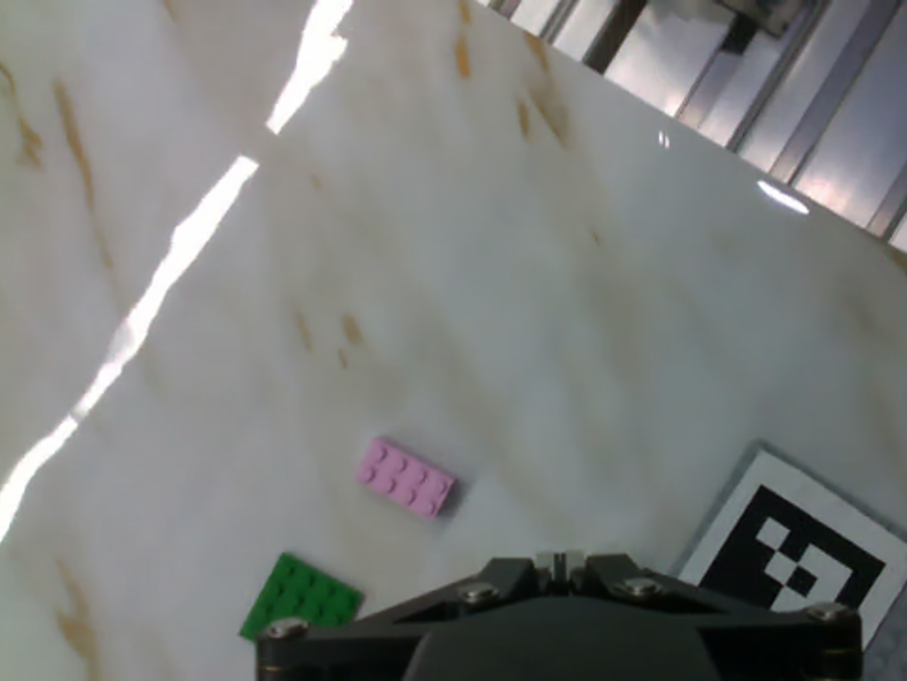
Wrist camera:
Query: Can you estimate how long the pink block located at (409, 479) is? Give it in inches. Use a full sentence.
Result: In the real world, the longest dimension of the pink block located at (409, 479) is about 1.2 in.
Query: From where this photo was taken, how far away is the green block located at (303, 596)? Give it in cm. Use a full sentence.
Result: Relative to the camera, the green block located at (303, 596) sits at a depth of 29.9 cm.
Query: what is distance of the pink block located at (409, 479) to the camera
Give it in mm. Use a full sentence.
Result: From the viewpoint of this photo, the pink block located at (409, 479) is 294 mm away.
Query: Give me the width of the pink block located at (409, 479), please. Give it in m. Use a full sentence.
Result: To grasp the pink block located at (409, 479), the gripper must open about 0.017 m.
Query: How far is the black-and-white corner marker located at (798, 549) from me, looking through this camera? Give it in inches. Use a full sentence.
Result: In camera coordinates, the black-and-white corner marker located at (798, 549) has a depth of 11.7 in.
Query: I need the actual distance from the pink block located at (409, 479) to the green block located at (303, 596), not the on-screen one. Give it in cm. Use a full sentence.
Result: A string stretched from the pink block located at (409, 479) to the green block located at (303, 596) would measure 5.6 cm.
